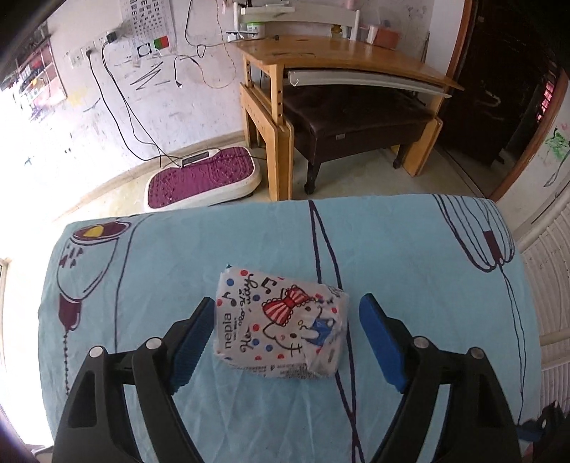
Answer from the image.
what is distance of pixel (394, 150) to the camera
Maybe 129.1 cm.
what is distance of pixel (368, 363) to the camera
Maybe 11.7 cm.
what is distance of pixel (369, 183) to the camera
Maybe 121.1 cm.
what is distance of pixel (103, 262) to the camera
Maybe 14.2 cm.
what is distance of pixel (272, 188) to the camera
Maybe 102.0 cm.
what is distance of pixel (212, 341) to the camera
Maybe 12.2 cm.
